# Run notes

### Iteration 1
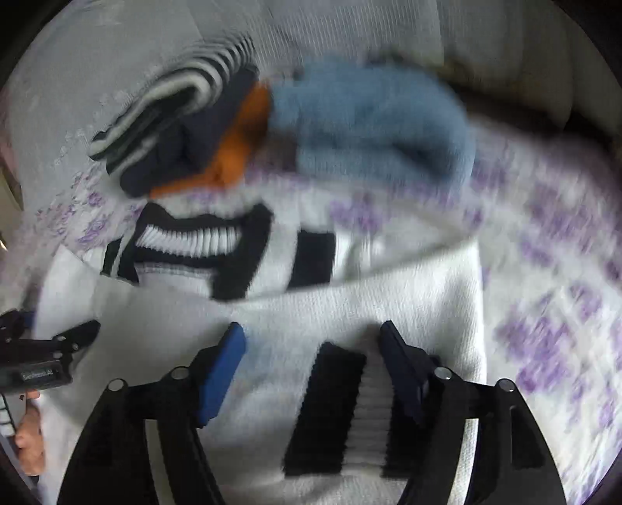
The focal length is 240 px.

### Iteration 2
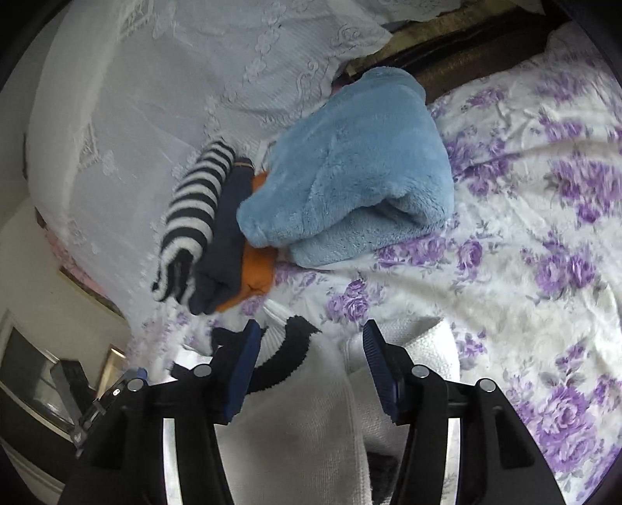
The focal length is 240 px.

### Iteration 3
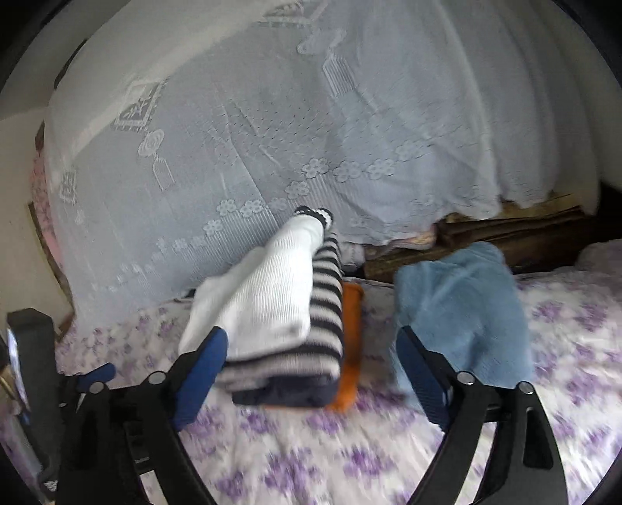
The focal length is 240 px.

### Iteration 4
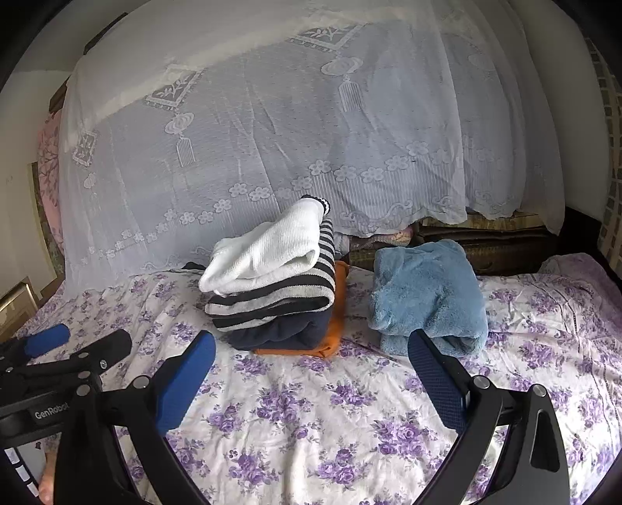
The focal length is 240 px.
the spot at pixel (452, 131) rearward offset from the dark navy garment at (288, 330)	0.088 m.
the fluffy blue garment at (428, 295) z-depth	0.310 m.
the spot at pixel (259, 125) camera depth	0.505 m.
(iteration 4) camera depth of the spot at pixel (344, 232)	0.576 m.
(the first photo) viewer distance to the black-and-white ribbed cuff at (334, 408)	0.093 m.
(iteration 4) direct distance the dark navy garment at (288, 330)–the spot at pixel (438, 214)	0.412 m.
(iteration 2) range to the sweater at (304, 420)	0.120 m.
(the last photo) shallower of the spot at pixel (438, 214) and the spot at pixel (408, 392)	The spot at pixel (408, 392).
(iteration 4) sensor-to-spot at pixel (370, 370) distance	0.297 m.
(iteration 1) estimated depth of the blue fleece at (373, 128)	0.167 m.
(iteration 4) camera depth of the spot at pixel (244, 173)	0.559 m.
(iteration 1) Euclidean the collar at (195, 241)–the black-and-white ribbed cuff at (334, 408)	0.154 m.
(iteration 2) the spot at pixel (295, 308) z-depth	0.224 m.
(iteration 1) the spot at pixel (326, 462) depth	0.077 m.
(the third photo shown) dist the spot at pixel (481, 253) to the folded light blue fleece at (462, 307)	0.123 m.
